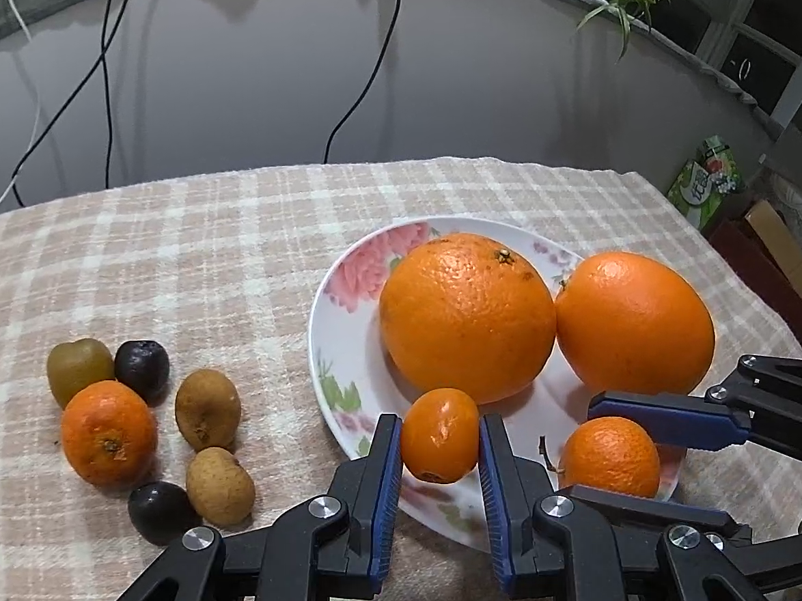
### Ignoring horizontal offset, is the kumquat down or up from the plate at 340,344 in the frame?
Down

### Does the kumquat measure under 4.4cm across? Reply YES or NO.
YES

